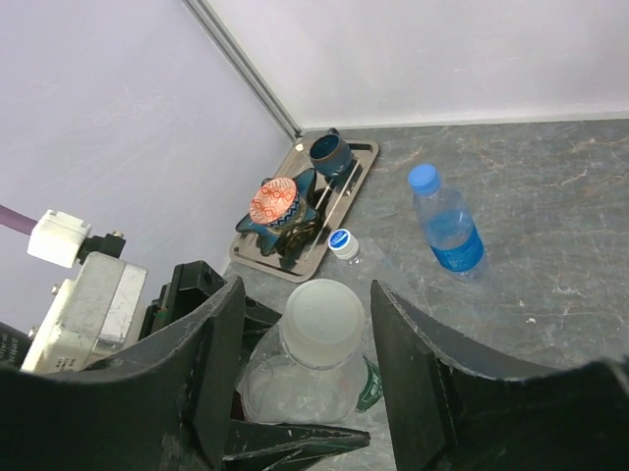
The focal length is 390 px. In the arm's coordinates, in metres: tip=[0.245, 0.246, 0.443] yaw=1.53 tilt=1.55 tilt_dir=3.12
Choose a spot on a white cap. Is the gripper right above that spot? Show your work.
White cap: at (321, 324)
Going straight down, the gripper lands at: (324, 304)
Error right in the picture ≈ -0.002 m
Error up in the picture ≈ -0.008 m
Picture right, in the arm's axes = (cos(yaw), sin(yaw)) = (cos(1.53), sin(1.53)) = (0.041, 0.999)
Picture up, in the arm's axes = (-sin(yaw), cos(yaw)) = (-0.999, 0.041)
Move = error right · picture right + error up · picture up = -0.002 · (0.041, 0.999) + (-0.008) · (-0.999, 0.041) = (0.008, -0.002) m
Target = tip + move = (0.245, 0.246) + (0.008, -0.002) = (0.253, 0.244) m
Distance to move = √(0.008² + (-0.002)²) = 0.008 m
Lined up (within 0.02 m)? 0.008 < 0.02, so yes
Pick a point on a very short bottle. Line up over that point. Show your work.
Very short bottle: at (311, 362)
Going straight down, the gripper lands at: (324, 304)
Error right in the picture ≈ -0.011 m
Error up in the picture ≈ -0.019 m
Picture right, in the arm's axes = (cos(yaw), sin(yaw)) = (cos(1.53), sin(1.53)) = (0.041, 0.999)
Picture up, in the arm's axes = (-sin(yaw), cos(yaw)) = (-0.999, 0.041)
Move = error right · picture right + error up · picture up = -0.011 · (0.041, 0.999) + (-0.019) · (-0.999, 0.041) = (0.019, -0.012) m
Target = tip + move = (0.245, 0.246) + (0.019, -0.012) = (0.264, 0.234) m
Distance to move = √(0.019² + (-0.012)²) = 0.022 m
Lined up before the move (within 0.02 m)? 0.022 ≥ 0.02, so no
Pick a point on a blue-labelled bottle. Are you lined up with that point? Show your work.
Blue-labelled bottle: at (446, 223)
Going straight down, the gripper lands at: (324, 304)
Error right in the picture ≈ 0.031 m
Error up in the picture ≈ 0.223 m
Picture right, in the arm's axes = (cos(yaw), sin(yaw)) = (cos(1.53), sin(1.53)) = (0.041, 0.999)
Picture up, in the arm's axes = (-sin(yaw), cos(yaw)) = (-0.999, 0.041)
Move = error right · picture right + error up · picture up = 0.031 · (0.041, 0.999) + 0.223 · (-0.999, 0.041) = (-0.222, 0.040) m
Target = tip + move = (0.245, 0.246) + (-0.222, 0.040) = (0.023, 0.286) m
Distance to move = √((-0.222)² + 0.040²) = 0.226 m
Lined up (within 0.02 m)? 0.226 ≥ 0.02, so no
